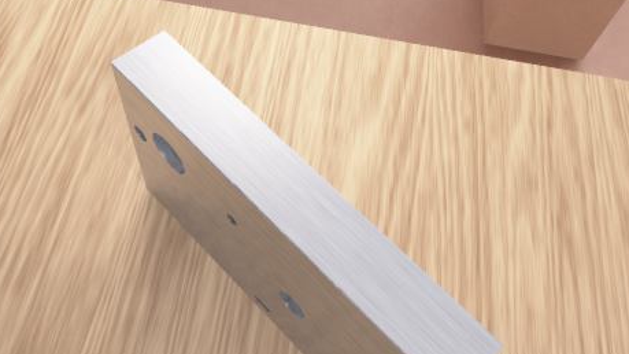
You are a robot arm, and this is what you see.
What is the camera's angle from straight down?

30 deg

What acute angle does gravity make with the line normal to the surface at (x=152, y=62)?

0 deg

